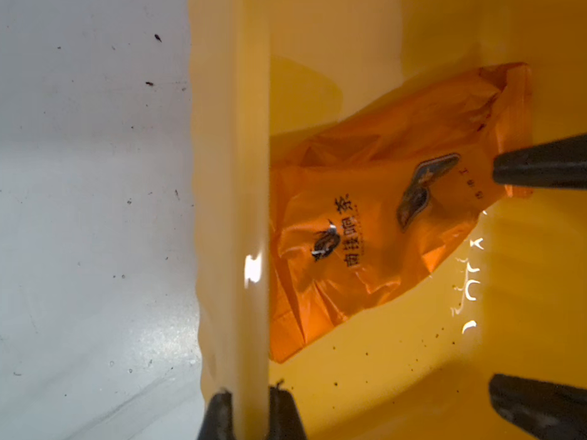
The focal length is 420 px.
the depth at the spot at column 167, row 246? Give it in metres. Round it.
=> 0.21 m
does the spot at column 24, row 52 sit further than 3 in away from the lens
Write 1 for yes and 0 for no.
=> 1
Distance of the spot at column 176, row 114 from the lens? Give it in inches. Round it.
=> 8 in
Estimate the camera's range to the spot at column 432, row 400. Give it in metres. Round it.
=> 0.26 m
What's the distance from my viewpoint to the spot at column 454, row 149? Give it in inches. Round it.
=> 8 in
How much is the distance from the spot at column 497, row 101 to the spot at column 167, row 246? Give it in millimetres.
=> 168 mm
